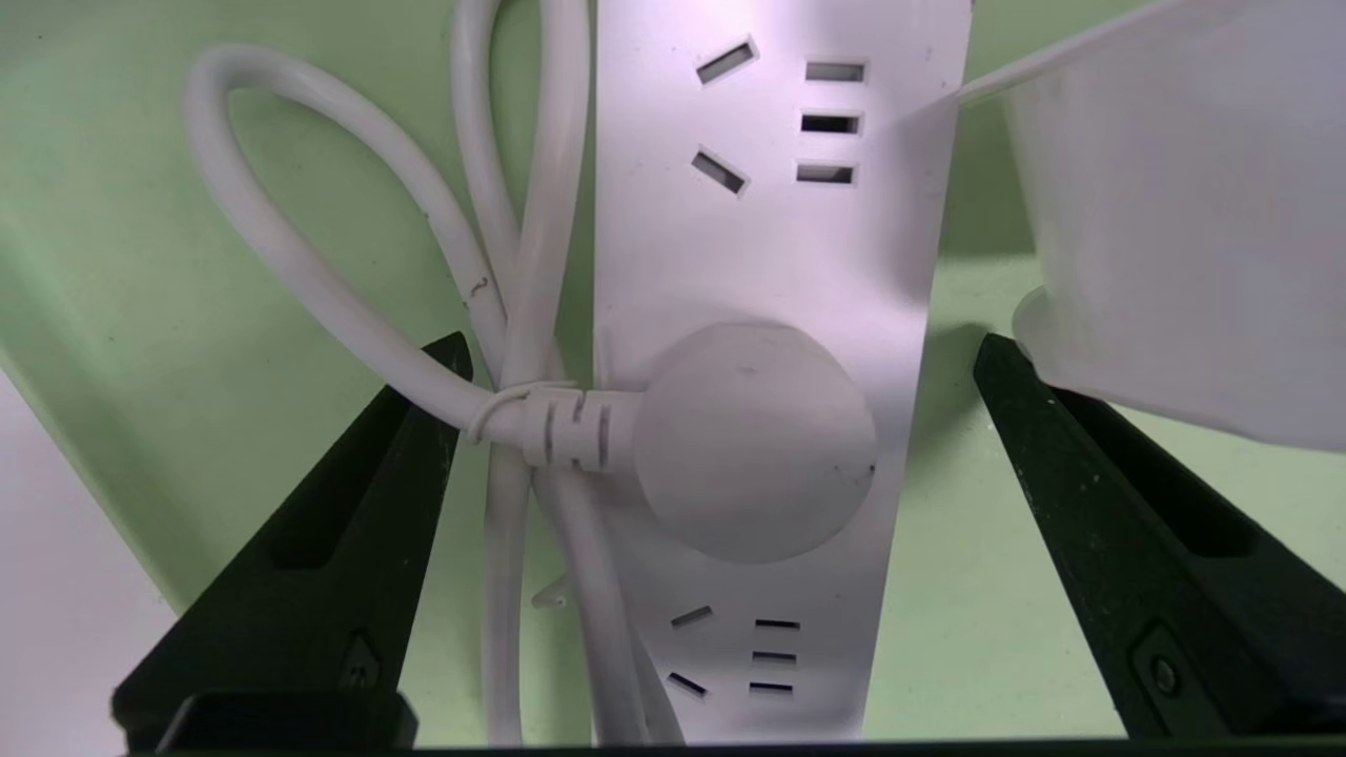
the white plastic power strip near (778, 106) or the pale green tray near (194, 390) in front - the white plastic power strip
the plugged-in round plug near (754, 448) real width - 31 millimetres
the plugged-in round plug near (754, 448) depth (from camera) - 86 millimetres
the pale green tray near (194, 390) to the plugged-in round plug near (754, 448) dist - 124 millimetres
